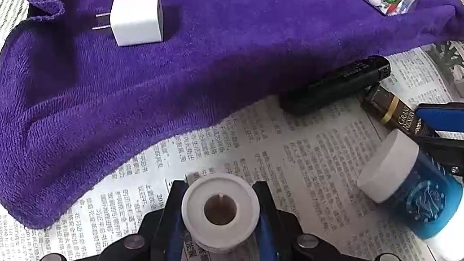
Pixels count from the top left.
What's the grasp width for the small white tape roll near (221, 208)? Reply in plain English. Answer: Close to 0.028 m.
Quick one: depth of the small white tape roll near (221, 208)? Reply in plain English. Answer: It's about 0.102 m away.
